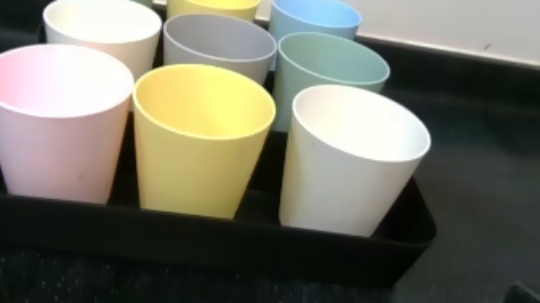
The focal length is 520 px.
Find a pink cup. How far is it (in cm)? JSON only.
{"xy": [55, 87], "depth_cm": 29.3}
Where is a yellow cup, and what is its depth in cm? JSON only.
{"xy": [205, 108], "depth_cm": 30.5}
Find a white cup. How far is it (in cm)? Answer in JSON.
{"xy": [351, 159], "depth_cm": 25.3}
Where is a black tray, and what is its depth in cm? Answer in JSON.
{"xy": [252, 246], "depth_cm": 27.8}
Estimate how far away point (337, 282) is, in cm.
29.6
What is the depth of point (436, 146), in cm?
45.1
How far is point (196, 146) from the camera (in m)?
0.249
